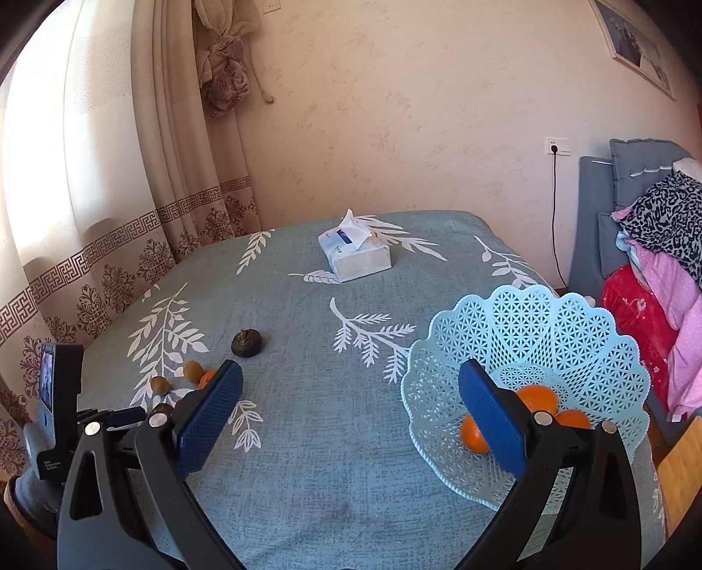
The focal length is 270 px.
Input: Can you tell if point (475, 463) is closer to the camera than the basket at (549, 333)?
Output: Yep.
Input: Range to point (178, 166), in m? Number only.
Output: 0.654
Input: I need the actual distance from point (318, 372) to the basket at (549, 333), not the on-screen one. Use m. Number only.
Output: 0.245
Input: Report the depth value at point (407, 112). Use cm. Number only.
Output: 96.4
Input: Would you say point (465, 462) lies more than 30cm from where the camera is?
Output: Nope.
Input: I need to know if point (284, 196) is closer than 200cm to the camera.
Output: Yep.
